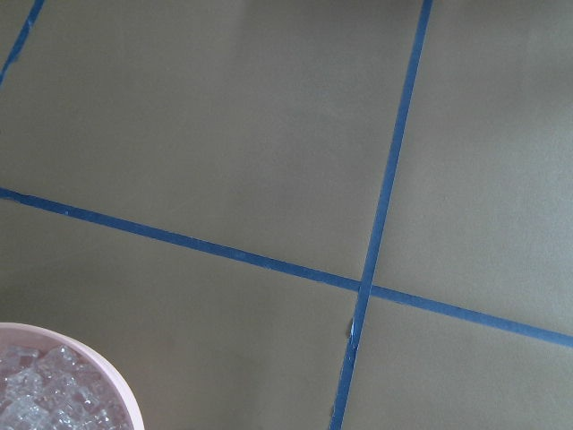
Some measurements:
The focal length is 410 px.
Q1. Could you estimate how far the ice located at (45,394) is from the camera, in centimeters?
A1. 31.1 centimeters.

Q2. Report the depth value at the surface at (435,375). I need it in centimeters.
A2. 37.0 centimeters.

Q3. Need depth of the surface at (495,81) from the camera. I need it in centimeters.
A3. 43.8 centimeters.

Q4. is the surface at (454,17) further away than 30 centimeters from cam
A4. Yes.

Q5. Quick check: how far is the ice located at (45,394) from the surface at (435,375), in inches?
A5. 12.6 inches.

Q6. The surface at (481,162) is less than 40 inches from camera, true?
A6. Yes.

